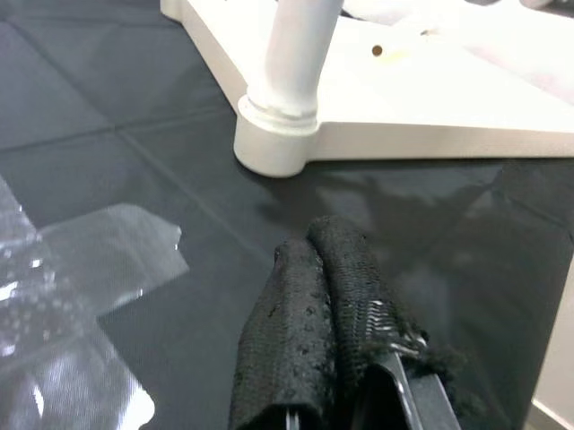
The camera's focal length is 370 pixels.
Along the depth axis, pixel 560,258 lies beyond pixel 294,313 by 20.4 centimeters.
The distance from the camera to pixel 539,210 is 30.6 centimeters.
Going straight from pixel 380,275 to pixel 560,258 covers 26.6 centimeters.
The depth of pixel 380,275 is 7.1 centimeters.
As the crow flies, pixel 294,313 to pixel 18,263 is 14.1 centimeters.
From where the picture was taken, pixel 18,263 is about 14.7 centimeters away.
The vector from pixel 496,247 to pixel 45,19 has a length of 41.4 centimeters.
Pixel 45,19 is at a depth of 31.8 centimeters.
